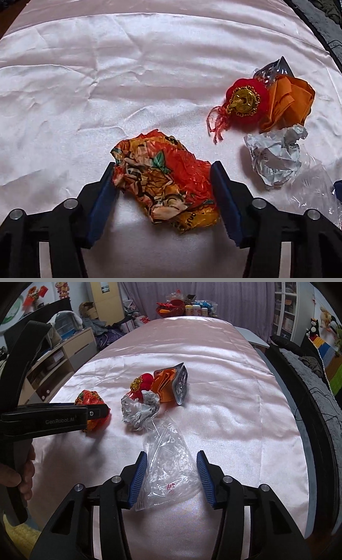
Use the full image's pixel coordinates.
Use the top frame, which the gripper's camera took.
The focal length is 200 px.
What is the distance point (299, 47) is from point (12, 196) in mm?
378

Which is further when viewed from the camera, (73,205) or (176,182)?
(176,182)

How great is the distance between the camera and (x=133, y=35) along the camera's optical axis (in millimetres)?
184

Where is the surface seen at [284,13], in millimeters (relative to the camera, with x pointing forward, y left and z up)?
(267, -218, 227)

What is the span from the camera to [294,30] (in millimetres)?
245

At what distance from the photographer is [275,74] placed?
0.145m

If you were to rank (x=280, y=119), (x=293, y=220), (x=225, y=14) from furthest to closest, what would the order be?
1. (x=225, y=14)
2. (x=280, y=119)
3. (x=293, y=220)

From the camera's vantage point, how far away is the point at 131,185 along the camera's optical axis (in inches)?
3.82

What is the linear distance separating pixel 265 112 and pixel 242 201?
84 mm

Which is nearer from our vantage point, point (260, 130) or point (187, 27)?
point (260, 130)

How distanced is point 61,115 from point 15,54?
12.0 cm

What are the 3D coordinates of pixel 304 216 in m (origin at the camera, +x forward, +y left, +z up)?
(0.066, -0.057, -0.035)

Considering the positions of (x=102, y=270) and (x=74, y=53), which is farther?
(x=74, y=53)

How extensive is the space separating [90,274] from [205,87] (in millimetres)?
173

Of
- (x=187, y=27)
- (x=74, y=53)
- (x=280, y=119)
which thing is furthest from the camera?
(x=187, y=27)

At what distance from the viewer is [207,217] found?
0.334ft

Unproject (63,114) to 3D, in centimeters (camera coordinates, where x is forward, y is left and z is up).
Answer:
(14.0, 8.6, 1.8)

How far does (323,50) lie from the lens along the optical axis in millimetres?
240

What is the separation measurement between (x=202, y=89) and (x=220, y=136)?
0.151 ft

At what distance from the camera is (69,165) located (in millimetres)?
125

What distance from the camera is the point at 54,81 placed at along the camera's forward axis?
0.493 ft

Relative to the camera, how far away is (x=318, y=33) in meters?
0.709

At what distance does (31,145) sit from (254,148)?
16.4 cm
